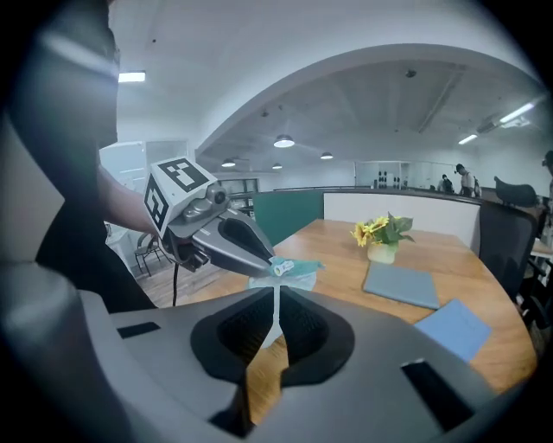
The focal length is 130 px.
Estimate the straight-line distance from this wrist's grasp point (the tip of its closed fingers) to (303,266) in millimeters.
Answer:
62

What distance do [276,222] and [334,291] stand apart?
0.929 meters

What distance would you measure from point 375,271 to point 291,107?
12.312ft

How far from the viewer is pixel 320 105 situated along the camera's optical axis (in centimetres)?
251.8

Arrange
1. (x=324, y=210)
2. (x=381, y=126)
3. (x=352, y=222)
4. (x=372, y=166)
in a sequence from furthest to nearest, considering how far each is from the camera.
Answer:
(x=372, y=166) > (x=381, y=126) > (x=324, y=210) > (x=352, y=222)

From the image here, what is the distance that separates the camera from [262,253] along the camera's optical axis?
16.9cm

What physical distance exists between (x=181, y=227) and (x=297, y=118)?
413.8cm

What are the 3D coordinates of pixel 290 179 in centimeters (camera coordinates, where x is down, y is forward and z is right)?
(-179.9, 545.2, 57.6)

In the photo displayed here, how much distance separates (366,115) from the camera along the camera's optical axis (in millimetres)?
2628

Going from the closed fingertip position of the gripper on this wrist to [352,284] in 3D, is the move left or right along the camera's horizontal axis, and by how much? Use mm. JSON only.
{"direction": "right", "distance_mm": 226}

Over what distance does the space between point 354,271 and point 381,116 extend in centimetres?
466.8

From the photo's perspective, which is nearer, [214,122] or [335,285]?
[335,285]

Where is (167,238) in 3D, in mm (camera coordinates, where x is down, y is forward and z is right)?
(21, 130, -133)

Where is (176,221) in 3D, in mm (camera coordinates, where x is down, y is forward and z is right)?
(1, 127, -114)

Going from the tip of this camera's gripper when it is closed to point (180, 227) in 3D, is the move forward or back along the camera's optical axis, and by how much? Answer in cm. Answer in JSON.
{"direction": "forward", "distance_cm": 1.9}

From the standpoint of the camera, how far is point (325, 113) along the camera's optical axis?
9.261 ft

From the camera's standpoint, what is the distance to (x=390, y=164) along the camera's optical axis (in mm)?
4074

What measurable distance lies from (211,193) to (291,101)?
3.597 metres

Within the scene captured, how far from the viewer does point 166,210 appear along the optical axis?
0.365 ft

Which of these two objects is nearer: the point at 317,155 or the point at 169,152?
the point at 169,152

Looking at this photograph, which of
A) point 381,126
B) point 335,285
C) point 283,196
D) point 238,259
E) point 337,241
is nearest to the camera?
point 238,259

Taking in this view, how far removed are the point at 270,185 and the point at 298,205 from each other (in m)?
4.798

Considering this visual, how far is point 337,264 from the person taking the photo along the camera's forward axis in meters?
0.436

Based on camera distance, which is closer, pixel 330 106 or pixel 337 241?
pixel 337 241

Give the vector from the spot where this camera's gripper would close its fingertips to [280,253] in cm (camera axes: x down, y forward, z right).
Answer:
(8.8, 45.0, 2.0)

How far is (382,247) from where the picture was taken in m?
0.373

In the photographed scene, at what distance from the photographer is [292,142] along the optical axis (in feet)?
9.908
